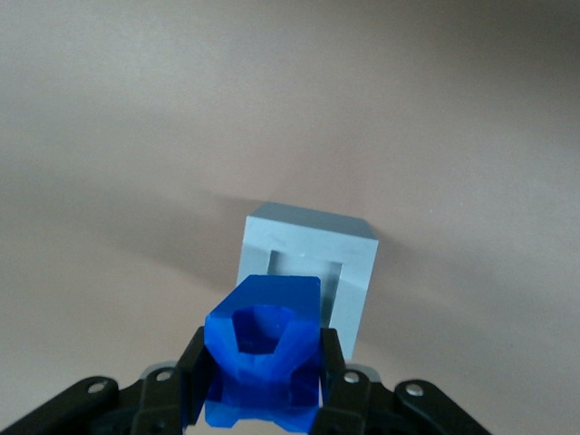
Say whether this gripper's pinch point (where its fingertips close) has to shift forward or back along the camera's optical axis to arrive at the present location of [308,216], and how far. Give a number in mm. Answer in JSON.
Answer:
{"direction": "forward", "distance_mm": 119}

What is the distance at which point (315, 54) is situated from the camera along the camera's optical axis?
28.8cm

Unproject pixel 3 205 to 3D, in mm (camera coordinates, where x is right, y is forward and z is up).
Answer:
(-277, 329, 12)

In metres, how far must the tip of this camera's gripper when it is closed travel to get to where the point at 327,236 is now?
0.095

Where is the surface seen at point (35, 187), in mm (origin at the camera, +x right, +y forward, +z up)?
(-242, 324, 29)

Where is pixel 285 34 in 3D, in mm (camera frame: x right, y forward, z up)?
(-7, 286, 151)

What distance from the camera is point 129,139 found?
0.310 metres

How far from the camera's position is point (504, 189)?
0.297 m

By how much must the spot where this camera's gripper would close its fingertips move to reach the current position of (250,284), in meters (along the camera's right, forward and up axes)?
(-0.013, 0.028, 0.019)

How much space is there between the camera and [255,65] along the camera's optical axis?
0.292 m

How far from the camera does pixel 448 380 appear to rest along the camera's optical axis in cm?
33.1

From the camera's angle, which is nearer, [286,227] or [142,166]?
[286,227]

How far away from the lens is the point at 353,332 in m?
0.244

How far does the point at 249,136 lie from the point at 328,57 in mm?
92

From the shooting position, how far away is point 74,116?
1.016 ft

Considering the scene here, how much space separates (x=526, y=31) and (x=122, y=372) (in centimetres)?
47.9

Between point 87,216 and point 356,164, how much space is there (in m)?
0.253

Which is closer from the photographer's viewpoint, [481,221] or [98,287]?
[481,221]

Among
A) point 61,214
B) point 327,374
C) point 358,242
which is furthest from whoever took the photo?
point 61,214

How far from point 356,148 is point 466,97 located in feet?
0.321

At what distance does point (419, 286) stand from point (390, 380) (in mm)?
98

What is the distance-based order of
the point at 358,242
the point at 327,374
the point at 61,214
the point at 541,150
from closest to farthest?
1. the point at 327,374
2. the point at 358,242
3. the point at 541,150
4. the point at 61,214

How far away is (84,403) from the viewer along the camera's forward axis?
9.2 centimetres

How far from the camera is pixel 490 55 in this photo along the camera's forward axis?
10.98 inches

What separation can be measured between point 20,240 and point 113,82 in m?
0.179

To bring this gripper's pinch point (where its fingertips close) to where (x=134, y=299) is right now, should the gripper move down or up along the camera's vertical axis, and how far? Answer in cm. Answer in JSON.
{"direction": "down", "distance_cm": 2.6}
